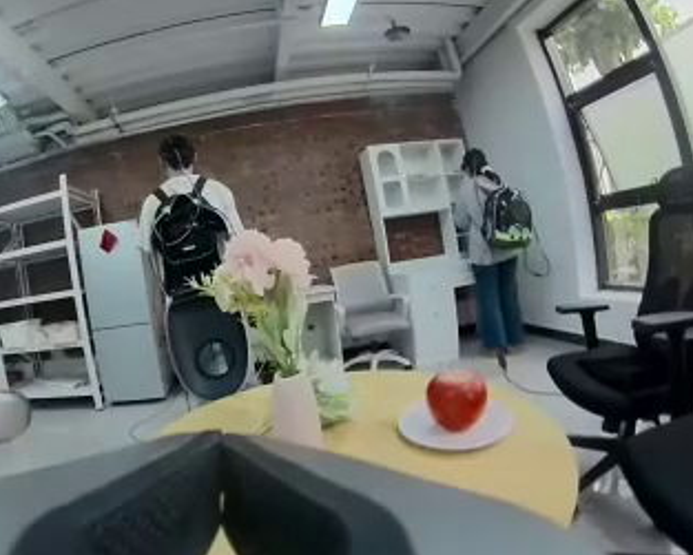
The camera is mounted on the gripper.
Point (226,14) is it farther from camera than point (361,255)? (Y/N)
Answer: N.
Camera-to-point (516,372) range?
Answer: 2.33 m.
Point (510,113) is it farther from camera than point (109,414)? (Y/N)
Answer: Y.
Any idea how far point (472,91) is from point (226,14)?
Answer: 2.43 m.
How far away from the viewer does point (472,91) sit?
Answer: 3.22 m.
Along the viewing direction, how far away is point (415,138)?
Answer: 3.37 m.
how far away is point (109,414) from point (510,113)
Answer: 4.20 m.
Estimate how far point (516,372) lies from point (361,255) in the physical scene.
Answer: 1.61 m.
